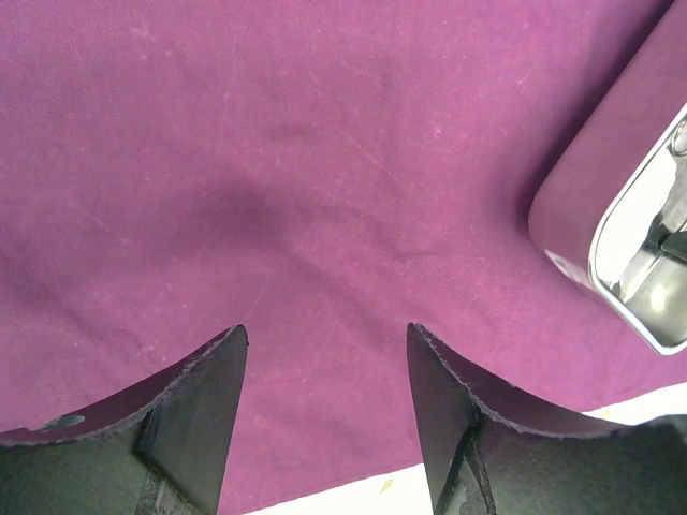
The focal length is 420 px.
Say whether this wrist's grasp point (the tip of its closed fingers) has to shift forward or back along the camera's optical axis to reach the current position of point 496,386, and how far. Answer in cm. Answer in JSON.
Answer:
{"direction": "back", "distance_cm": 5.8}

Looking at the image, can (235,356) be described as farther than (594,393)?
No

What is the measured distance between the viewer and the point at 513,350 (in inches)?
11.33

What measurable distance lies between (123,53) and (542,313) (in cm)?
27.5

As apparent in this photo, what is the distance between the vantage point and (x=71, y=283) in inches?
6.89

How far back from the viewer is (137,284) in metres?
0.184

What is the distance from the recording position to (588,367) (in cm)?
32.7

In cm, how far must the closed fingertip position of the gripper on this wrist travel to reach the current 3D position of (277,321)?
7.4

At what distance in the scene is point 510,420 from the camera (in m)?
0.069

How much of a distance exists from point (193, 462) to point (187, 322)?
0.377ft

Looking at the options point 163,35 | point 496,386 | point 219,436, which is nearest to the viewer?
point 496,386

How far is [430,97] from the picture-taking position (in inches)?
7.80

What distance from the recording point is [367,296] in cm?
22.9

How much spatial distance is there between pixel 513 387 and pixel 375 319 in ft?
0.484

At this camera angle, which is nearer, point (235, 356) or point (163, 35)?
point (235, 356)

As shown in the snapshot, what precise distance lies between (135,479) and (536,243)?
22.3 centimetres

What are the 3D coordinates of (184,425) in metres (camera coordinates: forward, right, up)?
(0.089, -0.035, -0.035)

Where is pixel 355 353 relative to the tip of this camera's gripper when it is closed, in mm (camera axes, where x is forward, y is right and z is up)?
(93, 11, -29)

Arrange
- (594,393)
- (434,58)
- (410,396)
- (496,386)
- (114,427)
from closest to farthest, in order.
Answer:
1. (114,427)
2. (496,386)
3. (434,58)
4. (410,396)
5. (594,393)

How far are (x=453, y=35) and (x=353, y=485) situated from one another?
28.1 cm

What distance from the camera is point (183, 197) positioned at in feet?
0.582

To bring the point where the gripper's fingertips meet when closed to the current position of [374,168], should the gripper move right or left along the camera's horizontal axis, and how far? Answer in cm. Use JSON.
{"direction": "right", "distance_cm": 2.0}

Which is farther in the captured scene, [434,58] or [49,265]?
[434,58]

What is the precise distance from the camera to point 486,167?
224mm

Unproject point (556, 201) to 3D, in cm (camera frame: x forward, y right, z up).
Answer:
(21.1, 10.4, 3.0)

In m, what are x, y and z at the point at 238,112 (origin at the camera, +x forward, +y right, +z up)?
(0.172, -0.046, 0.062)

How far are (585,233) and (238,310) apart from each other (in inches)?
6.58
